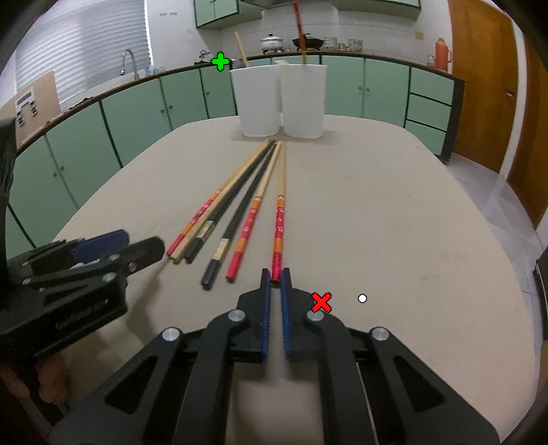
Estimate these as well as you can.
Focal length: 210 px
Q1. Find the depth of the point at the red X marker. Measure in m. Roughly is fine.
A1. 0.12 metres

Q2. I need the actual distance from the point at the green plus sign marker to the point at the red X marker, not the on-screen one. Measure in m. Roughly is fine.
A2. 2.22 metres

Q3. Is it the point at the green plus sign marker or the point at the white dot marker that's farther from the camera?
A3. the point at the green plus sign marker

